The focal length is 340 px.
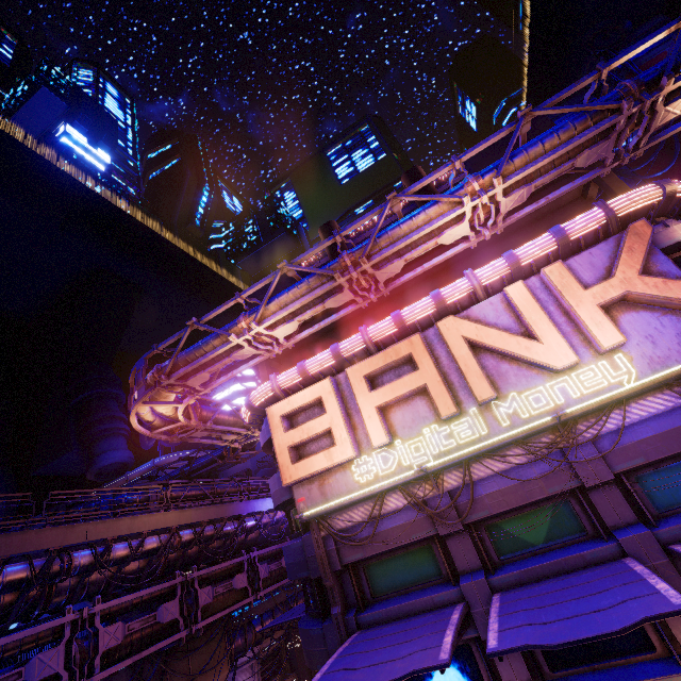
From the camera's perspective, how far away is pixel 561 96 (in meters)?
11.2

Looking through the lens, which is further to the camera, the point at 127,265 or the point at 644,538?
the point at 127,265

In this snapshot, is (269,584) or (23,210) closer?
(269,584)

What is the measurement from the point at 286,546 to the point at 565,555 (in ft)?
34.9

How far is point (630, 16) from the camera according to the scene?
2189 inches

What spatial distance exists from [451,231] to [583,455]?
8.74m

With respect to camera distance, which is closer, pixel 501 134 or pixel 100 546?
pixel 501 134

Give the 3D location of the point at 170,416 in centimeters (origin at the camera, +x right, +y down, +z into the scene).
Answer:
(-960, 430, 1927)

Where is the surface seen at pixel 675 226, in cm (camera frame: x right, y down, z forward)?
(1215, -415, 1237)

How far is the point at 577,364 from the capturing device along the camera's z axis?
11.0m

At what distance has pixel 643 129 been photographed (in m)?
11.0

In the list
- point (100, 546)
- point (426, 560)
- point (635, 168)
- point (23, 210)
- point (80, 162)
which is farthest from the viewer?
point (80, 162)

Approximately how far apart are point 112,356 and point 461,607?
71.7 meters

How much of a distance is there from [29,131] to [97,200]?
3283 centimetres

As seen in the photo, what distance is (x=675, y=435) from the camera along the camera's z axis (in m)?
10.4

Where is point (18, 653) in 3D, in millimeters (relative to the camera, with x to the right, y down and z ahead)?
(-11063, 10771, 11703)

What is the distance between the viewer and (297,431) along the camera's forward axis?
14.0 m

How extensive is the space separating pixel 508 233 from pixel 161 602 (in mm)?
35214

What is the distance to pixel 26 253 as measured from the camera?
5428 centimetres

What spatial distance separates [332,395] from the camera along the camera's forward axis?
45.5ft

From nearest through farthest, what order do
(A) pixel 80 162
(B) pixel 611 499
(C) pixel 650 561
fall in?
(C) pixel 650 561
(B) pixel 611 499
(A) pixel 80 162

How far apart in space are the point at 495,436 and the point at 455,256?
1034 centimetres

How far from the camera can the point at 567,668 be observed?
10.3m
